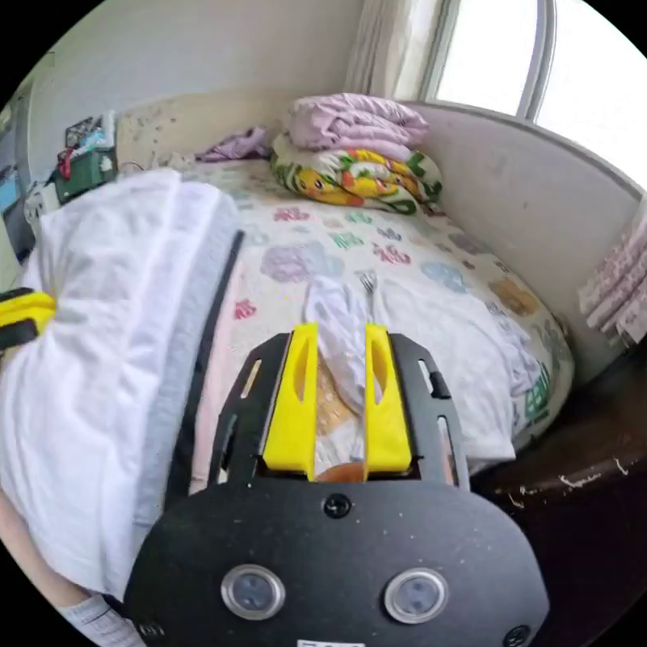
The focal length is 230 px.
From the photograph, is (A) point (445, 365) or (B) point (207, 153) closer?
(A) point (445, 365)

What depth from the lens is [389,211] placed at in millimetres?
959

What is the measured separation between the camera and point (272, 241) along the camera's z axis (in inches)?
25.32

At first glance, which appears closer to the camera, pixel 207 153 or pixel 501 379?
pixel 501 379

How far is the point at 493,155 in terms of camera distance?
0.672m

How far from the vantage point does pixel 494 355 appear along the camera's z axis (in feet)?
1.193

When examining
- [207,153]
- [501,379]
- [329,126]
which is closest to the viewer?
[501,379]

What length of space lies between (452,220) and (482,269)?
0.456m

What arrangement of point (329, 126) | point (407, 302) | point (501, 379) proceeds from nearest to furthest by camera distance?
point (501, 379) → point (407, 302) → point (329, 126)

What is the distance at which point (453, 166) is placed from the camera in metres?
0.895

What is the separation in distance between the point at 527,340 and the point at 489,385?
0.290m

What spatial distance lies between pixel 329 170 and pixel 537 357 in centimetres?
97.2

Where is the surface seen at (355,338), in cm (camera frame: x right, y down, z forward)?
(6.0, 2.7, 42.6)

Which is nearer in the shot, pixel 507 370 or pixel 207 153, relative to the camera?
pixel 507 370

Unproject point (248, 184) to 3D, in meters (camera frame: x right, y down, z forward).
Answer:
(-0.394, -0.710, 1.015)

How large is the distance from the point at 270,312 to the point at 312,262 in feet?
0.699

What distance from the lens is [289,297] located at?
49.4cm

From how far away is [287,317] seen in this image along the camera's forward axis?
1.501 feet

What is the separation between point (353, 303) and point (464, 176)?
1007mm

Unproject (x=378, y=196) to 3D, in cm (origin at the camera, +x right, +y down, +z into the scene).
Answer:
(23.4, -56.2, 89.6)

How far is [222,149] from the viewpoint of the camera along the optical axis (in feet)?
4.734

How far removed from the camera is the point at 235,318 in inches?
17.32

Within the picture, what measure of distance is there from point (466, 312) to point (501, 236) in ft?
2.218
